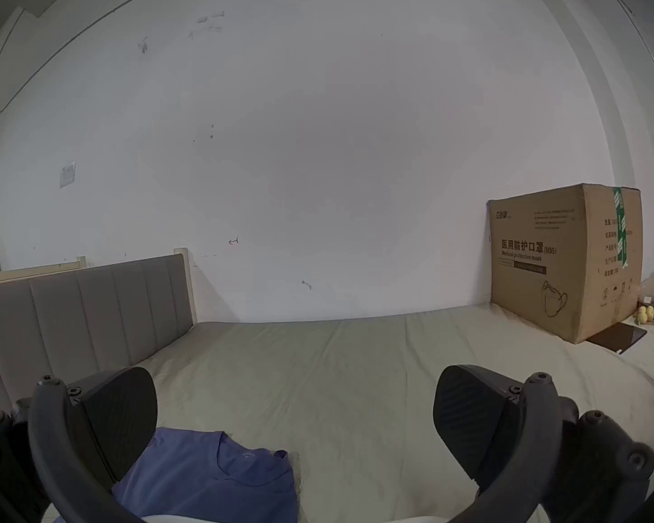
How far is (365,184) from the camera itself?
1105 millimetres

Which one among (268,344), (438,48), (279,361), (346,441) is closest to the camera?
(346,441)

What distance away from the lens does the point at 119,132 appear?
1083 mm

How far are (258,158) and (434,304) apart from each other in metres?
1.084

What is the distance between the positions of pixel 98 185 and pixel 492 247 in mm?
2295

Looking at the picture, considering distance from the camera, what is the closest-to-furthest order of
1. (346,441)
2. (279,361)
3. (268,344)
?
1. (346,441)
2. (279,361)
3. (268,344)

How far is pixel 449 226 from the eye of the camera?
1.118 metres

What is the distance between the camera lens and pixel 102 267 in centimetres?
60.4

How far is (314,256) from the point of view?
1.149 m

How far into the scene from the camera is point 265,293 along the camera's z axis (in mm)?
1173

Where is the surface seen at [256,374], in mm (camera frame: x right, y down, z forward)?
(-199, 334, 687)

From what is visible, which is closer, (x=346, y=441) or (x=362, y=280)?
(x=346, y=441)

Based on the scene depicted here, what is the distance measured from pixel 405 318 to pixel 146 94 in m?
1.904

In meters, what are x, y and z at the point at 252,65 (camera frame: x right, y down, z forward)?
(-0.366, -1.030, 1.036)

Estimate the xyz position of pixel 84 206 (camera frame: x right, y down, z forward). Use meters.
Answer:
(-1.599, -0.339, 1.137)

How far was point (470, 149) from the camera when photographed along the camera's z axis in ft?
3.496

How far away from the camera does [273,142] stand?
3.574 ft

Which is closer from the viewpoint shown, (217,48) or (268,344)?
(268,344)

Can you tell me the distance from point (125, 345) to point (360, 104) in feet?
4.581

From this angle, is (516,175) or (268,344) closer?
(268,344)

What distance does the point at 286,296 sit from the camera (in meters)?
1.172

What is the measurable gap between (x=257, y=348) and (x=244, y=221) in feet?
1.936

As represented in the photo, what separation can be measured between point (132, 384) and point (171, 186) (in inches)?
53.65
